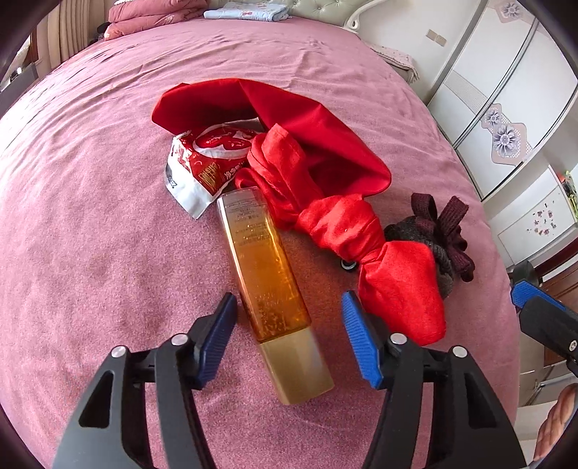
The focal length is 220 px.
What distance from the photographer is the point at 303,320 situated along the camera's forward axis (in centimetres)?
10.1

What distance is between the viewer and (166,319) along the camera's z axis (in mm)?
111

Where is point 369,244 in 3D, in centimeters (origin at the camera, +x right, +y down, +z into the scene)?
(4.2, 0.2, 11.2)

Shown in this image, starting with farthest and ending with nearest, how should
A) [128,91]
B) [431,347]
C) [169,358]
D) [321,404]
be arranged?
[128,91] > [431,347] > [321,404] > [169,358]

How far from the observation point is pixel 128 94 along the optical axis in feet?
0.694

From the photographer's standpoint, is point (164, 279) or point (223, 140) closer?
point (164, 279)

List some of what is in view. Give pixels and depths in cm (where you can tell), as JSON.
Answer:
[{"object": "knotted red cloth", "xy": [325, 201], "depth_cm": 12.2}, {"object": "pink bed", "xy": [90, 235]}, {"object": "red-and-white wrapper", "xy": [202, 162], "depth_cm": 13.2}, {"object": "long amber bottle", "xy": [267, 274], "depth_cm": 10.8}]

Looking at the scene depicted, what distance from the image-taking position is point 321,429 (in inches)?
3.61

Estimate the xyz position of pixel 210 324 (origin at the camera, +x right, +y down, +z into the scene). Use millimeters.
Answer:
(-34, 35, 85)

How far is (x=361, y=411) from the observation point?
101 mm

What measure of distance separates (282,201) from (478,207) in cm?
32.5

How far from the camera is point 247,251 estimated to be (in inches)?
4.39

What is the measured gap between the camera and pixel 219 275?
12.7cm

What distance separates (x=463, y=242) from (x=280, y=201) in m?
0.174

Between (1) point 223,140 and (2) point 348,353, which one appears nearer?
(2) point 348,353

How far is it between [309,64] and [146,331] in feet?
1.618

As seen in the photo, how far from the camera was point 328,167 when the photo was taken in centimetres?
13.5

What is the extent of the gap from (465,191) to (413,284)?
0.958 ft
